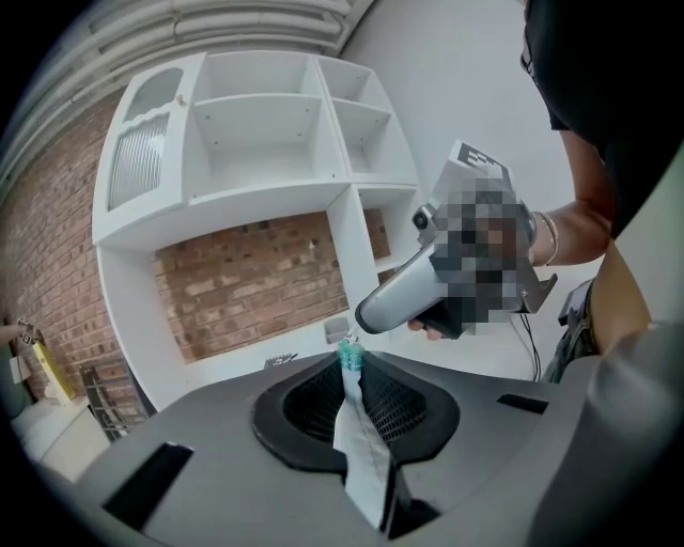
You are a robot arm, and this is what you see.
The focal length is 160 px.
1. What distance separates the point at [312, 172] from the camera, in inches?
About 22.7 in
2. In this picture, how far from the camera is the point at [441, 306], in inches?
About 4.9 in
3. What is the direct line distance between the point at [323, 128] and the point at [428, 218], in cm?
About 51.2 cm
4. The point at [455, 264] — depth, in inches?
About 3.4 in
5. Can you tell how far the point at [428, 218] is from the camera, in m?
About 0.146 m
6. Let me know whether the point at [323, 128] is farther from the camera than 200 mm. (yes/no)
Yes
